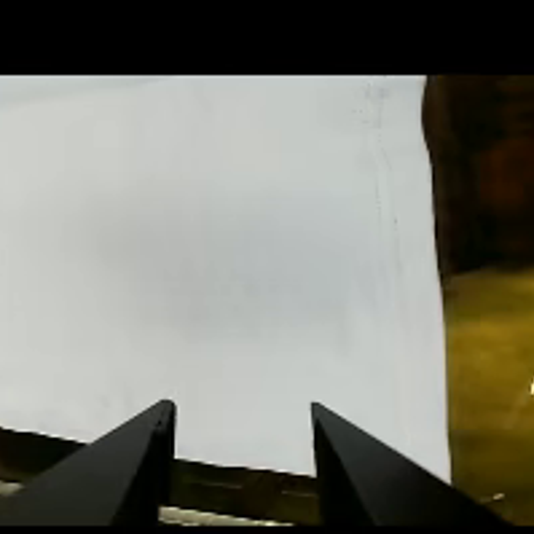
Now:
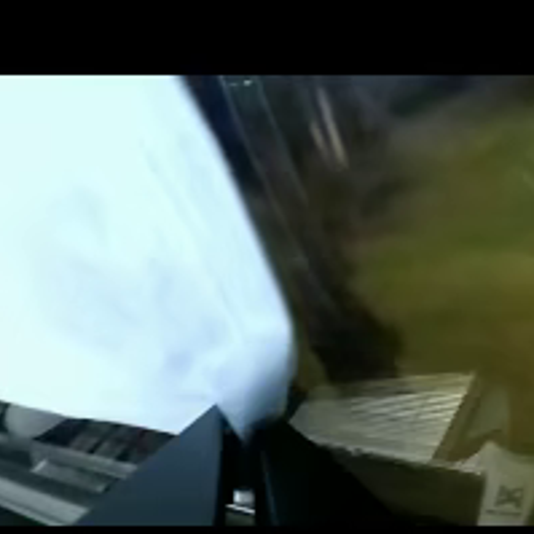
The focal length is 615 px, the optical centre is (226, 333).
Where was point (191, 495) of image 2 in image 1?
on the gripper
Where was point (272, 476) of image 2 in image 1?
on the gripper
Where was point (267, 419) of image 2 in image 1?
on the gripper
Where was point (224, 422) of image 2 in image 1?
on the gripper
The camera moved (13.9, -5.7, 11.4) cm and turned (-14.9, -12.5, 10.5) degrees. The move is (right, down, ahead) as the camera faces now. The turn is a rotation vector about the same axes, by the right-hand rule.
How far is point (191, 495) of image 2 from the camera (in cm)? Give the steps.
Same point in image 1: it moves with the camera, so can't triangulate
Estimated depth ≈ 11.1 cm
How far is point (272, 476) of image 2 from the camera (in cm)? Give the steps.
Same point in image 1: it moves with the camera, so can't triangulate
Estimated depth ≈ 12.0 cm
